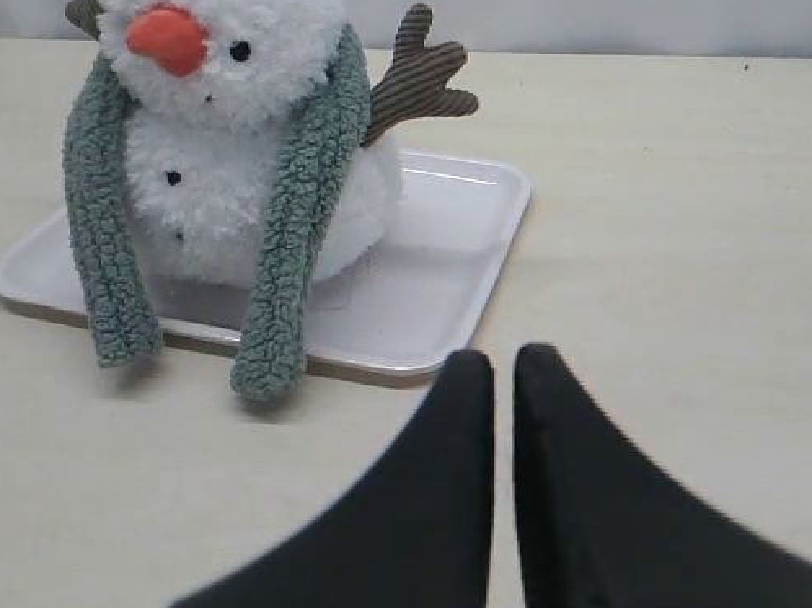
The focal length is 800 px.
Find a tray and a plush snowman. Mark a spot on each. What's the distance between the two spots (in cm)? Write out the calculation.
Tray: pixel (387, 320), depth: about 40.8 cm
Plush snowman: pixel (232, 154), depth: about 36.1 cm
Offset across the image: about 10.3 cm
Depth offset = 40.8 - 36.1 = 4.7 cm
Total distance = sqrt(offset across the image^2 + depth offset^2) = sqrt(10.3^2 + 4.7^2) = 11.3 cm
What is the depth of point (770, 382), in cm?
37.5
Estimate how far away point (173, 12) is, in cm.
32.8
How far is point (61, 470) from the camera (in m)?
0.33
